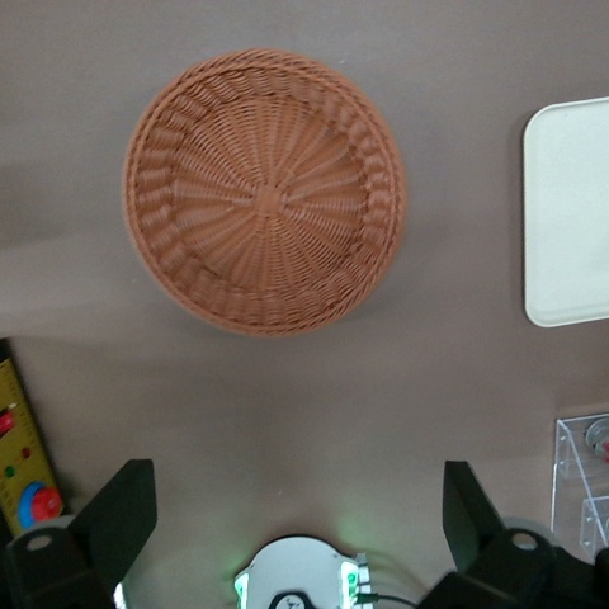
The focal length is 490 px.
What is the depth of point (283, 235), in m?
0.56
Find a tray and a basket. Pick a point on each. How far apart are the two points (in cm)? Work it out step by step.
Tray: at (576, 227), depth: about 59.4 cm
Basket: at (264, 190), depth: about 54.4 cm
Offset across the image: about 37.2 cm
Depth offset = 59.4 - 54.4 = 5.0 cm
Distance = sqrt(offset across the image^2 + depth offset^2) = sqrt(37.2^2 + 5.0^2) = 37.5 cm
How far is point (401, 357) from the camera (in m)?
0.64
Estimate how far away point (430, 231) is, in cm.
58.6
